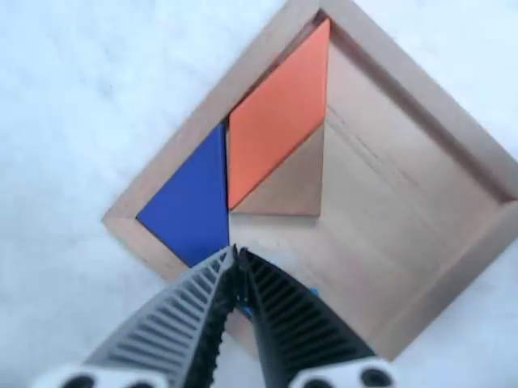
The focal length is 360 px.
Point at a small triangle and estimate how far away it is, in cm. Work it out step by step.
Position in the image: (290, 191)
Opposite edges: (277, 168), (319, 212)
Size in the image = √((319 - 277)² + (212 - 168)²) = 61 px
Real size ≈ 2.4 cm
Distance = focal length × real size / size in the image = 360 × 2.4 / 61 = 14.2 cm
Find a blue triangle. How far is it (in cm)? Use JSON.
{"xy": [186, 214], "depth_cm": 14.1}
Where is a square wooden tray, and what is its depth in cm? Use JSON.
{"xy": [419, 186], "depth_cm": 14.0}
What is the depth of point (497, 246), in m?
0.141
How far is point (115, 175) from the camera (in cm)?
14.7
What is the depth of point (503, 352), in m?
0.149
